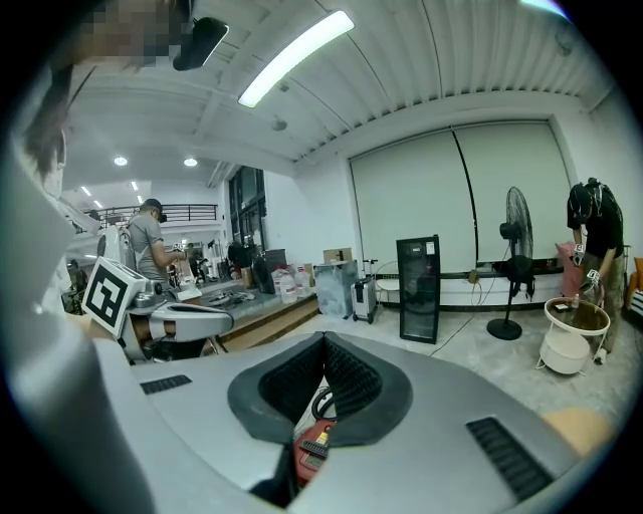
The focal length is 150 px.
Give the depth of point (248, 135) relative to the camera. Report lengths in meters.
1.821

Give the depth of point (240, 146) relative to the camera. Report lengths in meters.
1.973

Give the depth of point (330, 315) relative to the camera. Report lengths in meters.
2.302

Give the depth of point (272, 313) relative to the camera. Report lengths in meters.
2.132

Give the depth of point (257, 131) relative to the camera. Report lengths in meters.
1.793

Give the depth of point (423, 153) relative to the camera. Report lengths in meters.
1.776

